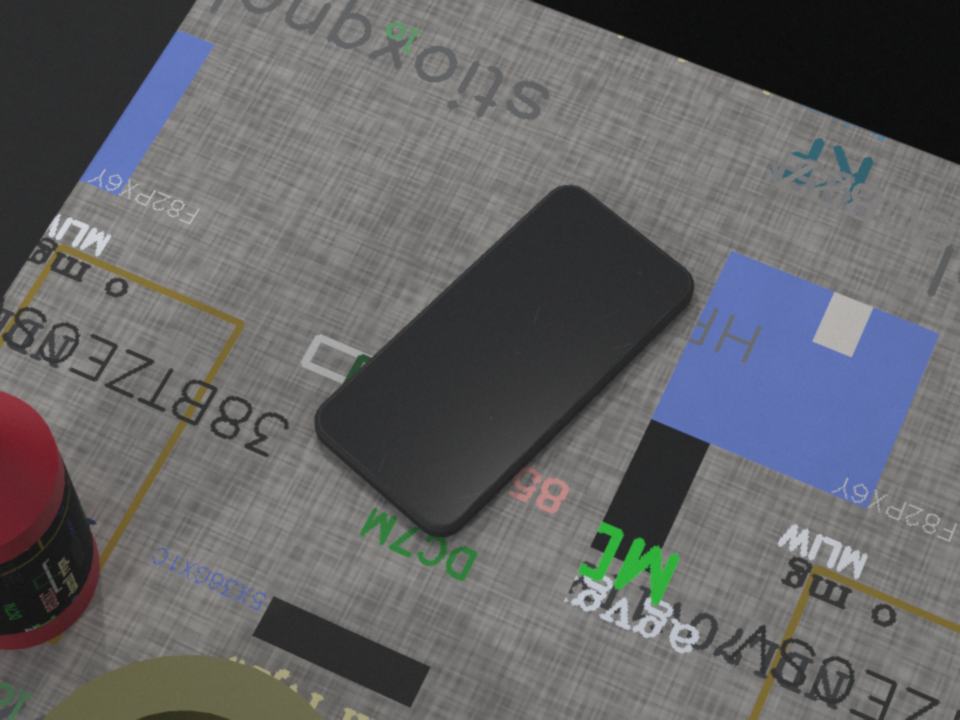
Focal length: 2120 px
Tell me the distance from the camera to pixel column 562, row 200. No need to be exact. about 0.79 m
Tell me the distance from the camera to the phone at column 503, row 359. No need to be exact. about 0.76 m
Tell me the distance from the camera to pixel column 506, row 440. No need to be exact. about 0.75 m
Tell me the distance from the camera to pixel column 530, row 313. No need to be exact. about 0.77 m
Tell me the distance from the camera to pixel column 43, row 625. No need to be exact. about 0.71 m
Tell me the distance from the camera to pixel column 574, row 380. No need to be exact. about 0.76 m
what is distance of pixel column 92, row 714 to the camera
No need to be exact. about 0.66 m
